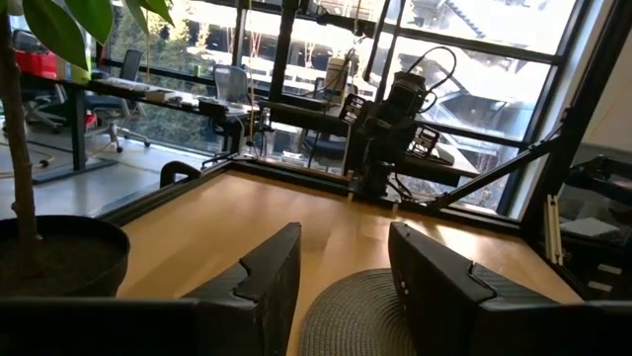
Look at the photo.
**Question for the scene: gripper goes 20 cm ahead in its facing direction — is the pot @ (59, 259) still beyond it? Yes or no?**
no

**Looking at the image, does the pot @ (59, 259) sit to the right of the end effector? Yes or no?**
no

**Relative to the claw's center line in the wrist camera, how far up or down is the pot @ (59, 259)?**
8.3 cm down

